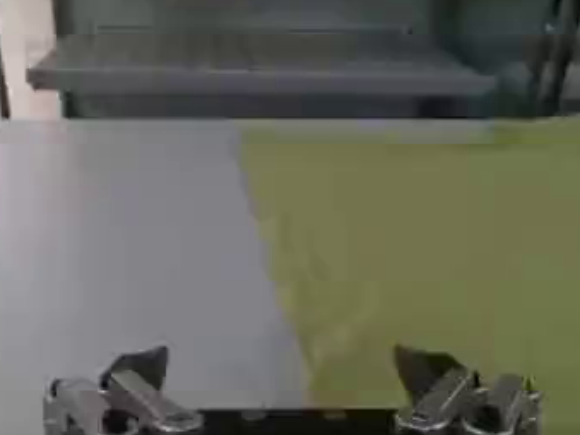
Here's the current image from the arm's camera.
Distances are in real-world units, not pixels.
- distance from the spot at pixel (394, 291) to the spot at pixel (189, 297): 12.4 cm
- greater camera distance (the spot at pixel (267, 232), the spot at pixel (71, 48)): the spot at pixel (71, 48)
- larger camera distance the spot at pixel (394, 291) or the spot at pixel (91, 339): the spot at pixel (394, 291)
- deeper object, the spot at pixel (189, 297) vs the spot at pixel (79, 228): the spot at pixel (79, 228)
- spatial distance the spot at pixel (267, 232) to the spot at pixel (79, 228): 13.3 cm
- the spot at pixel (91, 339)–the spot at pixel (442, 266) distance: 22.4 cm
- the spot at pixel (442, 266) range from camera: 37.8 cm
